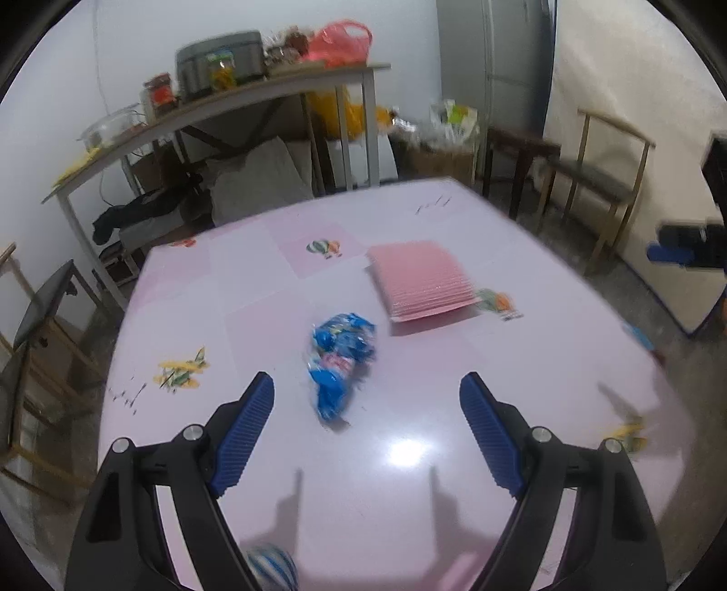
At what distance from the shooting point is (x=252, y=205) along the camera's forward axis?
1.150 meters

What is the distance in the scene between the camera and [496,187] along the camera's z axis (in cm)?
157.2

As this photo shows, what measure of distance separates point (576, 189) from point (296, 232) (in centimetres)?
165.3

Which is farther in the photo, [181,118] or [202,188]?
[202,188]

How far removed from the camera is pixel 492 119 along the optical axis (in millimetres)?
1321

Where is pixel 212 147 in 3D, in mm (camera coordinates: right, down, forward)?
(-938, -986, 1356)

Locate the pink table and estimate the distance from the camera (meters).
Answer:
[409,478], 0.160 meters

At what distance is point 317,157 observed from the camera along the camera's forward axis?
4.360 ft

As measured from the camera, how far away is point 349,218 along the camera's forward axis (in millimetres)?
405

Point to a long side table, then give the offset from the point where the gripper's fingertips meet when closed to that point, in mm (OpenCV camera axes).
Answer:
(273, 91), offset (-238, -602, 423)

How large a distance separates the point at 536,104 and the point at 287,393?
2.126 m

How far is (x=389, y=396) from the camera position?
0.676ft

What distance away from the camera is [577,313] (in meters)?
0.241

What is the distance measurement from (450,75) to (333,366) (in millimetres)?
2193

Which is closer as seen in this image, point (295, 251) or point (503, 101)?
point (295, 251)

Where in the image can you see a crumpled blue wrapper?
(341,359)

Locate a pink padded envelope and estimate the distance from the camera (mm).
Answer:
[423,282], 251 mm

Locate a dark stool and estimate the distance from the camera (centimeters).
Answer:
(523, 141), 98.8 centimeters

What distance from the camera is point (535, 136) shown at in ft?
3.573

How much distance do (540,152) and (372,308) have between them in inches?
52.82

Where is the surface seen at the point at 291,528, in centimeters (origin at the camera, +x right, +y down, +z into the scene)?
(-4.8, 14.7, 13.8)

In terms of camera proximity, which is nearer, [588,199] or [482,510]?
[482,510]
